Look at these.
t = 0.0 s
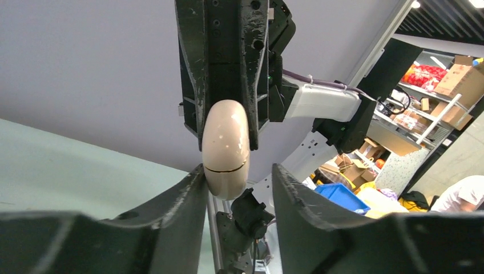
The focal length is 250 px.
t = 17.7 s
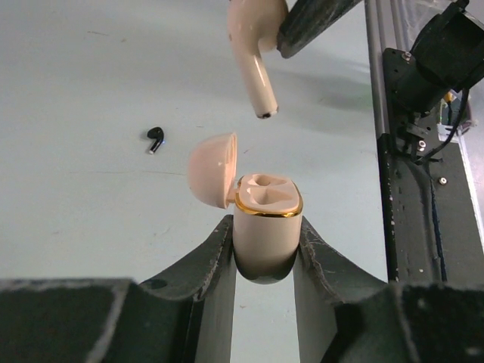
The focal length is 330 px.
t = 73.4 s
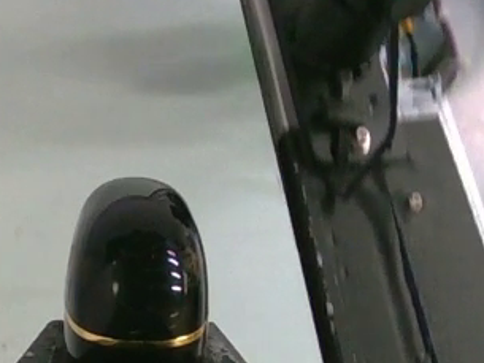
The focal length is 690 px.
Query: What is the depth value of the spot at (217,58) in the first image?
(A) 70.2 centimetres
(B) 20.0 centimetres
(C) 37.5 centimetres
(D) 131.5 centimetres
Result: B
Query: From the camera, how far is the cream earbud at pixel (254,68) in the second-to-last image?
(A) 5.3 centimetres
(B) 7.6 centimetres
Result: B
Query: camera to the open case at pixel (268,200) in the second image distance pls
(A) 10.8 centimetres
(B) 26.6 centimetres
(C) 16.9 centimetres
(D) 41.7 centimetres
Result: A
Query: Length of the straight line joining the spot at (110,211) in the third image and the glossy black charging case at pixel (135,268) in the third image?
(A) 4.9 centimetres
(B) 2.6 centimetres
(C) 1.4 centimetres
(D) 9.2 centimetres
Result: C
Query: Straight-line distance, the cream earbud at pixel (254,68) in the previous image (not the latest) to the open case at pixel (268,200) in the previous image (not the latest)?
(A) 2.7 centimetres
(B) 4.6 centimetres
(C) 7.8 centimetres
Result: B
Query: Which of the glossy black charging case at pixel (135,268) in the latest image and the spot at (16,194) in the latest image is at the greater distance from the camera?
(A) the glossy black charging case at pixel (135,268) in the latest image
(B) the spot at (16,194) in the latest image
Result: B
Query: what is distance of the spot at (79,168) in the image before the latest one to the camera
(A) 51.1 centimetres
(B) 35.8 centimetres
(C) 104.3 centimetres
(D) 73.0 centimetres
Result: B
